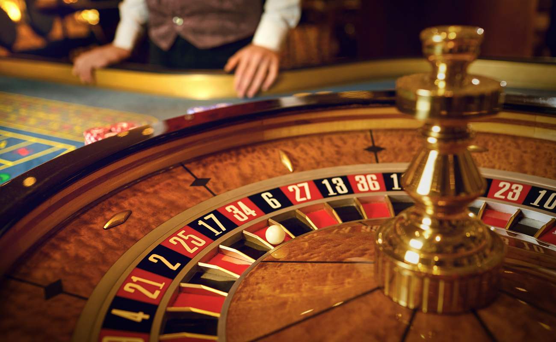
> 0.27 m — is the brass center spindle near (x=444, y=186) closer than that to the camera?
no
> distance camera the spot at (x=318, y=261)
70.4 cm
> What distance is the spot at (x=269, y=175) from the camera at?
88.6 cm
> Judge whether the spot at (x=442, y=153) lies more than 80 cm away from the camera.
no
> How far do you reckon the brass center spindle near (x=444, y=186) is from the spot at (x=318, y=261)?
14.5 cm
